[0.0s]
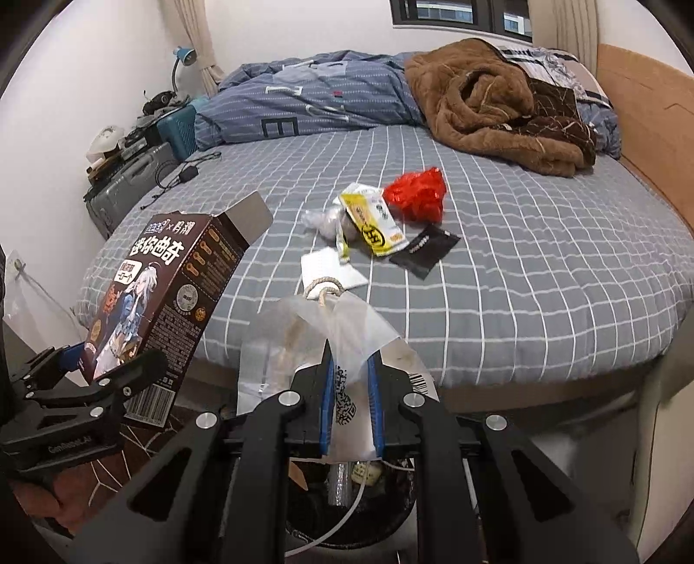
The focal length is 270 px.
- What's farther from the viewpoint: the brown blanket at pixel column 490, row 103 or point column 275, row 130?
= point column 275, row 130
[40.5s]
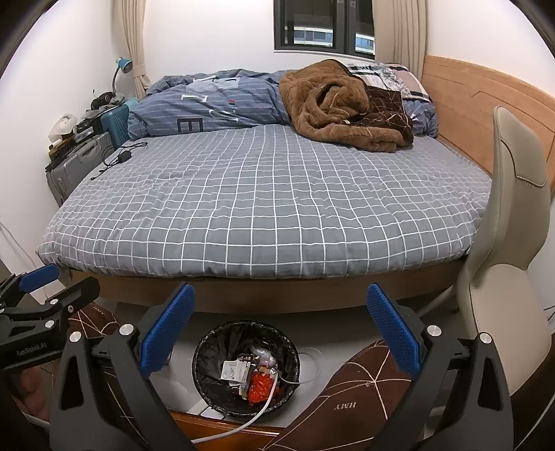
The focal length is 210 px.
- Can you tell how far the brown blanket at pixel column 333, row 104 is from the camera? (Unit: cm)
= 85.0
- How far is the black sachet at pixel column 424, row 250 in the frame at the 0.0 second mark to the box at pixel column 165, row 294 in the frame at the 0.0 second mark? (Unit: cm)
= 33.9
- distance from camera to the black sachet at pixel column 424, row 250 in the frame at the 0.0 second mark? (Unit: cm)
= 38.5
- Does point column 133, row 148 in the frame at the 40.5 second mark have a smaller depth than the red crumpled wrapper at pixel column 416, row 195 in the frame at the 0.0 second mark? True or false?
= false
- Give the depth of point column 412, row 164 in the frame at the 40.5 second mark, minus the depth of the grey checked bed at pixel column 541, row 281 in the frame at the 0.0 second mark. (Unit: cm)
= 36.9
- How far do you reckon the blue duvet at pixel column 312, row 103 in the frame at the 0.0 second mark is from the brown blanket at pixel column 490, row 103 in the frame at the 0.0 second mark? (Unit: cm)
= 62.4
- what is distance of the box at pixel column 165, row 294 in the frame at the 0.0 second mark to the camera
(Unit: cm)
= 13.0
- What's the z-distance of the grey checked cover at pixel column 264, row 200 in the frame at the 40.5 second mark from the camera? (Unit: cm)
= 51.4
